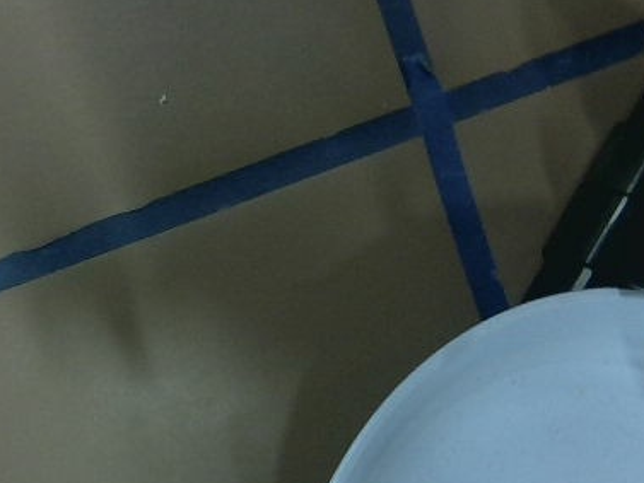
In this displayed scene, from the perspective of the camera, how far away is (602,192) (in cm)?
24.5

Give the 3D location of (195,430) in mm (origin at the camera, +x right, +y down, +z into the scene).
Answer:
(-39, 59, 243)

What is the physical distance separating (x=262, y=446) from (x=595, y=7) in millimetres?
170

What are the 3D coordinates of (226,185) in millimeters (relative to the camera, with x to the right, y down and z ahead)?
(-29, -17, 242)

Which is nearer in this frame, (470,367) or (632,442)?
(470,367)

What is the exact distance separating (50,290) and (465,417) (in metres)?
0.129

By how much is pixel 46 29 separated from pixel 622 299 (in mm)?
180

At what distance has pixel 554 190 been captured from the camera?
25.5cm

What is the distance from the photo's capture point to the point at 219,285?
24.2 cm

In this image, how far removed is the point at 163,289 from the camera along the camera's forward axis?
0.240 meters

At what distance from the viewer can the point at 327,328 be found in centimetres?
24.7

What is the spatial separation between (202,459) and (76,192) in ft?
0.301

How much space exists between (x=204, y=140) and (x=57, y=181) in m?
0.046

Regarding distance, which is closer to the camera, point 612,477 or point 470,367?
point 470,367

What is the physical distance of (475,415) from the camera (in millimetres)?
231

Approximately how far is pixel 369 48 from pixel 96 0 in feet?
0.271

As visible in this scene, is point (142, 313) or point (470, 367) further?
point (142, 313)

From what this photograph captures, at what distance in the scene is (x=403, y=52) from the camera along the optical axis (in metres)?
0.247

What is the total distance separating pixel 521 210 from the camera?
0.834 ft

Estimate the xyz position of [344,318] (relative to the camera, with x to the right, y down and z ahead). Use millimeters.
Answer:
(7, 24, 248)

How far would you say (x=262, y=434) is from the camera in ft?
0.805
